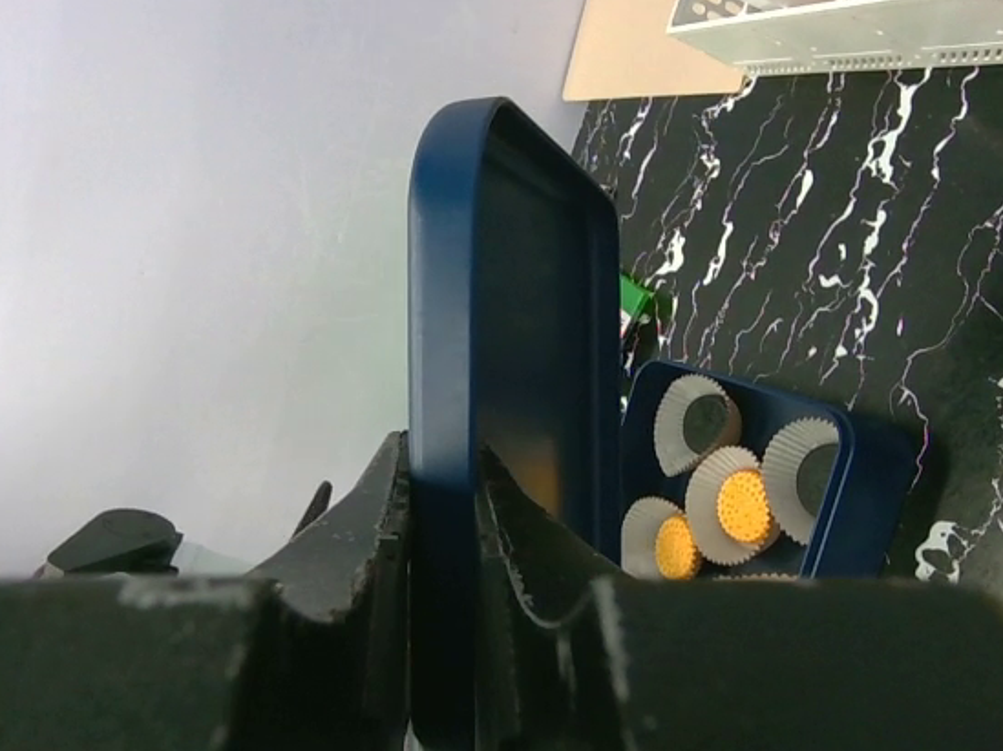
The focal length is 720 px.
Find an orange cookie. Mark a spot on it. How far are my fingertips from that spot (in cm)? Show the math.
Where the fingertips would meet: pixel (442, 446), depth: about 14.9 cm
Orange cookie: pixel (742, 505), depth: about 47.8 cm
Ahead = object depth - fingertip depth = 47.8 - 14.9 = 32.9 cm
Right of the fingertips: about 19.7 cm
Down from the fingertips: about 8.3 cm
Straight-line distance = sqrt(ahead^2 + right^2 + down^2) = sqrt(32.9^2 + 19.7^2 + 8.3^2) = 39.2 cm
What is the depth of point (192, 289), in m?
0.792
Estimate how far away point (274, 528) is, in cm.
92.0
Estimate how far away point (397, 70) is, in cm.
78.3
